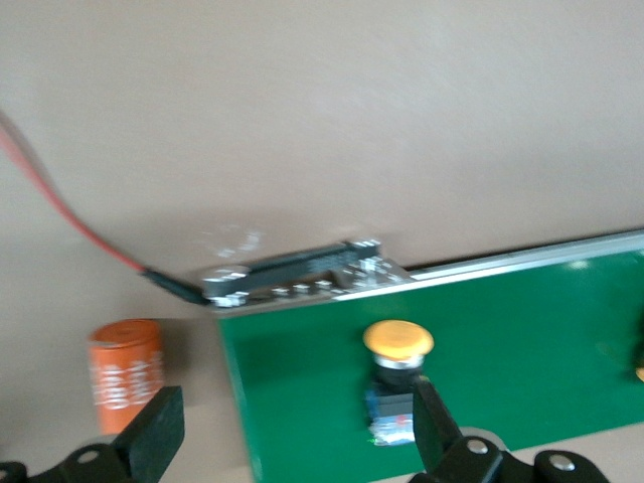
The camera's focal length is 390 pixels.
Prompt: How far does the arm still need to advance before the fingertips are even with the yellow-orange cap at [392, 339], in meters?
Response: 0.092 metres in the pointing direction.

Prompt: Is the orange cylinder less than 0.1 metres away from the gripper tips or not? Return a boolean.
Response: false

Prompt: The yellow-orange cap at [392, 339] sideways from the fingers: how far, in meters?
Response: Roughly 0.055 metres to the right.

